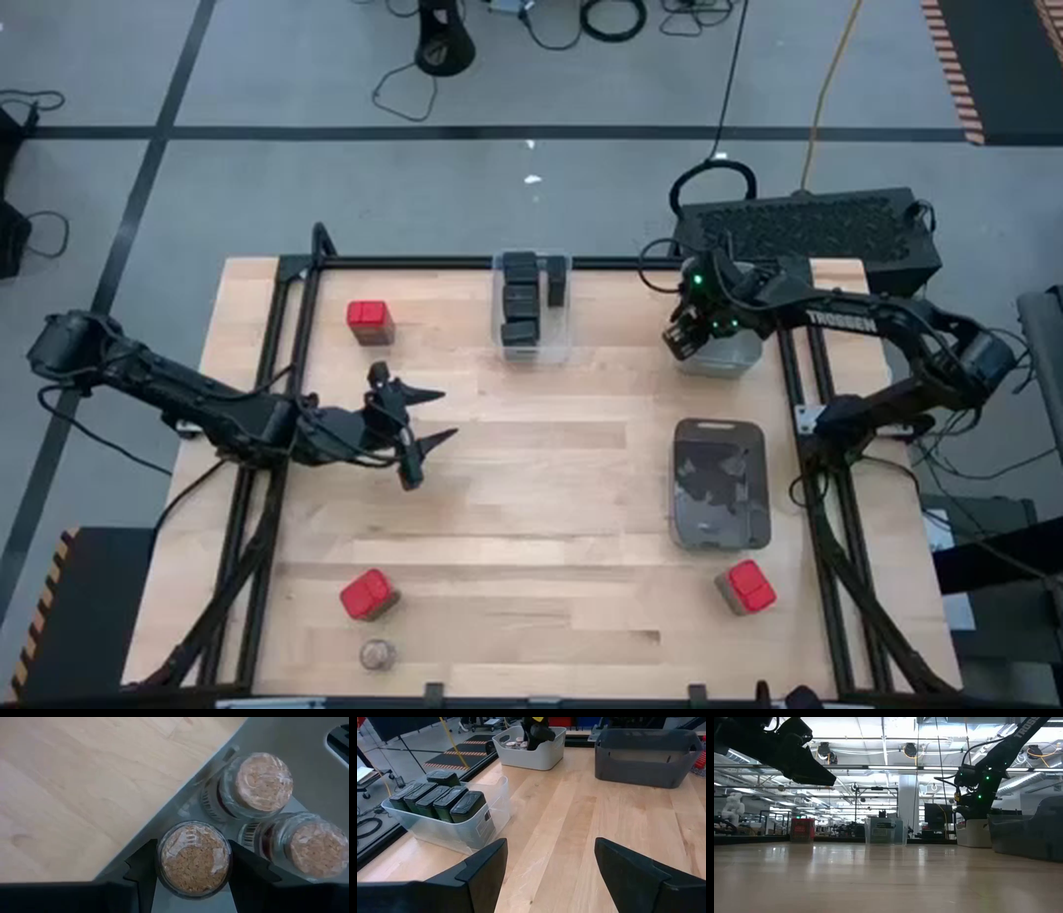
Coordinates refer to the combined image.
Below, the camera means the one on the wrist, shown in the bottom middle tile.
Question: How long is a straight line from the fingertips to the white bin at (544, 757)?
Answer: About 39.9 cm.

